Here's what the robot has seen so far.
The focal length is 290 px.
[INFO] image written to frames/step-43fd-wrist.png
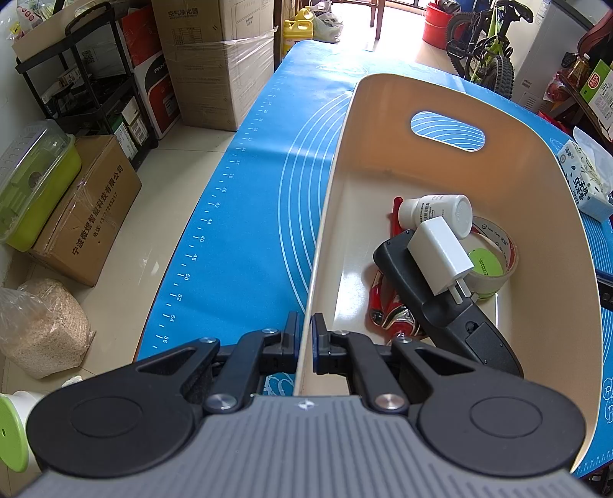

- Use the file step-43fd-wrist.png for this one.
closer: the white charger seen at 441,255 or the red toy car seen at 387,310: the white charger
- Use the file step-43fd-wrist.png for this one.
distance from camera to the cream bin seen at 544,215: 19.8 cm
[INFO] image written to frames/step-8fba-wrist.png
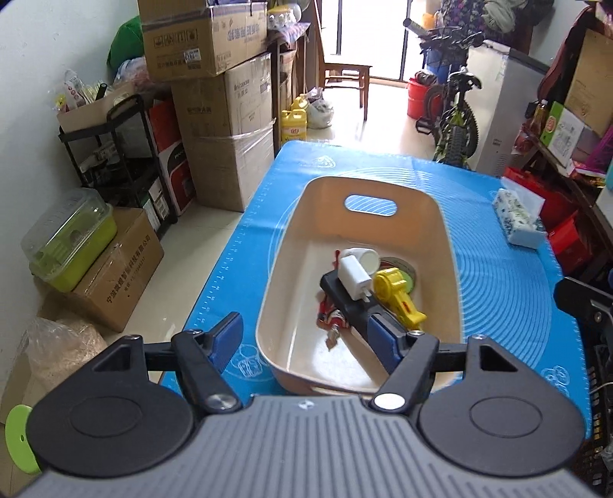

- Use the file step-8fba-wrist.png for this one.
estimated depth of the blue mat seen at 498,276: 44.1 cm
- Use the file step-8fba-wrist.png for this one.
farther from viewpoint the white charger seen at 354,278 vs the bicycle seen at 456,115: the bicycle
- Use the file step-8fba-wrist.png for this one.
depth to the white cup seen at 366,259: 38.6 cm
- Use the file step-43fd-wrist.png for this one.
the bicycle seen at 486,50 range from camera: 63.9 cm
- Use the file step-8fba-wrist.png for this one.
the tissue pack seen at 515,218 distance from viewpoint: 47.6 cm
